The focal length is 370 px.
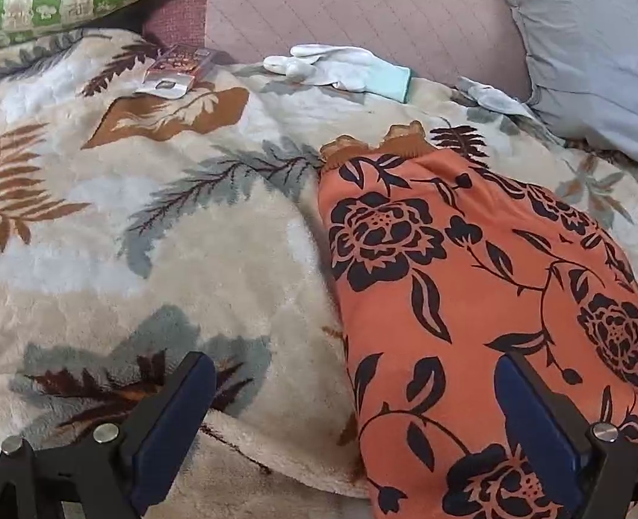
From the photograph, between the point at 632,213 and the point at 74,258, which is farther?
the point at 632,213

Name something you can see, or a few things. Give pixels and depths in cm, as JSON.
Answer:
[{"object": "grey pillow", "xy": [582, 20], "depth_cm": 30.0}, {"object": "leaf-patterned blanket", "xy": [113, 231], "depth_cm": 22.1}, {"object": "small red packet", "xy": [179, 69], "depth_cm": 34.3}]

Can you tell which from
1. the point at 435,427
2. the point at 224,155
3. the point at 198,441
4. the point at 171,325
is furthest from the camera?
the point at 224,155

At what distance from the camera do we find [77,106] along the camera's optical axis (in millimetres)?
285

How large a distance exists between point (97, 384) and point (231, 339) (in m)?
0.08

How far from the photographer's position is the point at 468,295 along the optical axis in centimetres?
17.0

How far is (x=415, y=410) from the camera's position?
13.7cm

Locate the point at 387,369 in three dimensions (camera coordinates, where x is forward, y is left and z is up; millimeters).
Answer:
(151, -29, -47)

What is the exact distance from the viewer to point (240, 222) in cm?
24.2

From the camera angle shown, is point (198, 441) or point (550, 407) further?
point (198, 441)

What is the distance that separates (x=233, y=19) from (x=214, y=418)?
42.7 centimetres

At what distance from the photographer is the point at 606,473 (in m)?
0.05

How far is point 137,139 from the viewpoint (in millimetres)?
275

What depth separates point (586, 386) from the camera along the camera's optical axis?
0.14 meters

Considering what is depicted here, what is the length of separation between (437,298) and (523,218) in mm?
98

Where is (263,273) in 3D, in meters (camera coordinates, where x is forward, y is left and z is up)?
(0.222, 0.034, -0.009)

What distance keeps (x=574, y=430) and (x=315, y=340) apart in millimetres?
152

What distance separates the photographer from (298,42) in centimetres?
39.8
